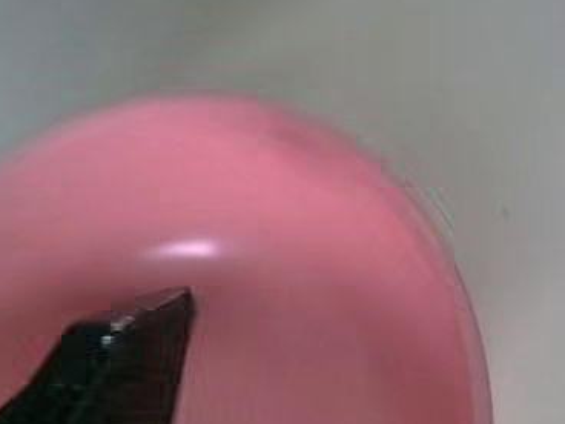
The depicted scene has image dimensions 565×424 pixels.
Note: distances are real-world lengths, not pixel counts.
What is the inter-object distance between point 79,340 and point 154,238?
74 millimetres

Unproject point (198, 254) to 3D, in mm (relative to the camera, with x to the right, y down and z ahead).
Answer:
(-20, 10, 150)

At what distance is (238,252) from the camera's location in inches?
5.82

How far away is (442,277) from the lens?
119 mm

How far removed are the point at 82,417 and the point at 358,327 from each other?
77mm

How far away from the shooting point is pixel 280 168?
131 millimetres

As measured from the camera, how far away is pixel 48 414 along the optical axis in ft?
0.210

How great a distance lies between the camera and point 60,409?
6.4 centimetres

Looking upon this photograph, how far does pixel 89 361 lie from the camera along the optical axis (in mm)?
70

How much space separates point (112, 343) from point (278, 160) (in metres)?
0.066

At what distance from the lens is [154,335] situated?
8.3 centimetres

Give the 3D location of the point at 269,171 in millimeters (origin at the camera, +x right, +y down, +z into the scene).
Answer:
(-3, -9, 133)

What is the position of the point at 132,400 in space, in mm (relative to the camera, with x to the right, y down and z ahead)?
(-18, 23, 74)

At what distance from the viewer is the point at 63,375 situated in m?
0.069

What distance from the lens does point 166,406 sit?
0.086 m
